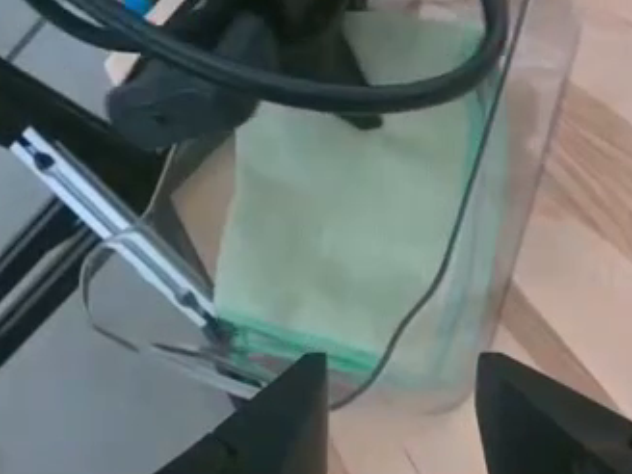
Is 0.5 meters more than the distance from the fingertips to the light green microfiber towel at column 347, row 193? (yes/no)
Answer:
Yes
